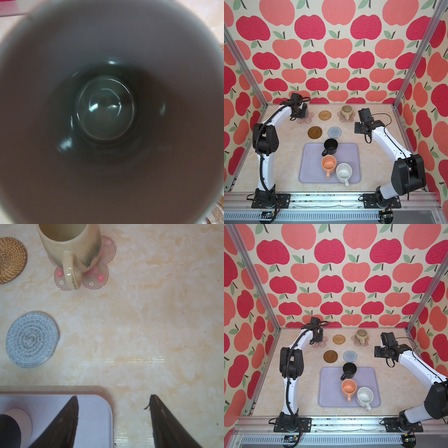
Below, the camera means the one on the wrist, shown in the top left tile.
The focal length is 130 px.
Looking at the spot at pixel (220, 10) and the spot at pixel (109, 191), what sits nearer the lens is the spot at pixel (109, 191).
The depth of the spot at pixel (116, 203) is 7 cm.
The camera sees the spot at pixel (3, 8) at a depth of 21 cm.
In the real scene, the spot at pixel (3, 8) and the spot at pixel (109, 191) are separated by 30 cm, point to point.
